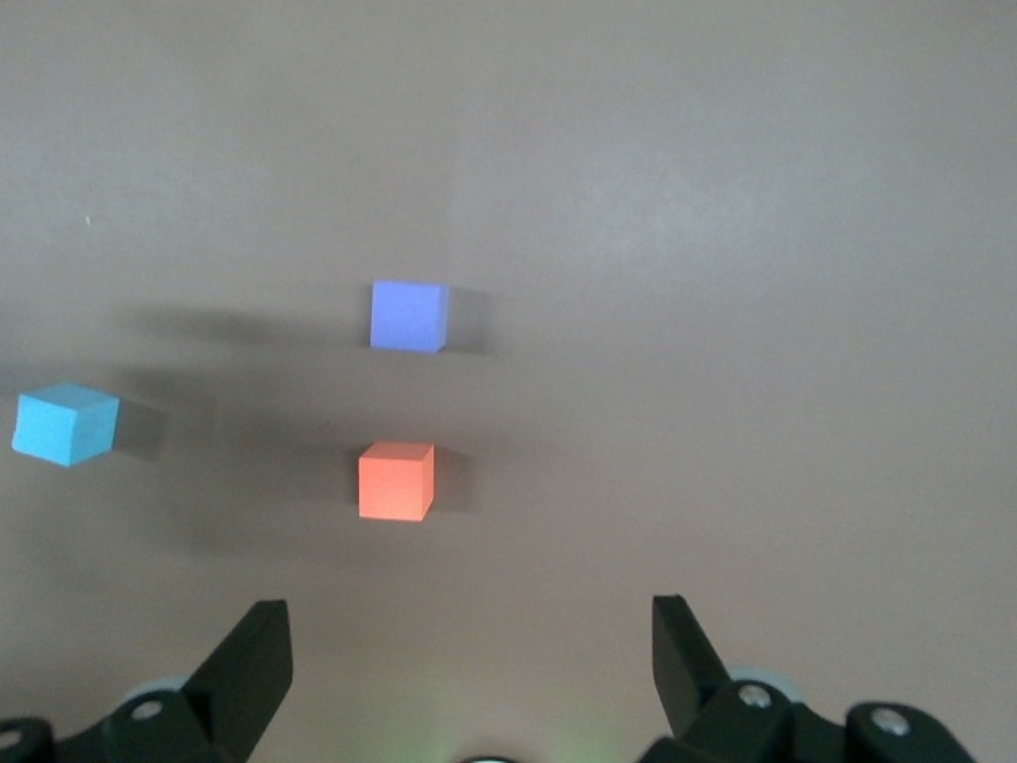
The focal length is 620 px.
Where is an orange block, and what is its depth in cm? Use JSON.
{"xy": [398, 469], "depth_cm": 58.4}
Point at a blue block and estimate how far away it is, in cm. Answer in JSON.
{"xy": [65, 428], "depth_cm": 59.8}
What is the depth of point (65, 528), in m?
0.696
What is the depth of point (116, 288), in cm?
63.6
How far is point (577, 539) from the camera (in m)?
0.650
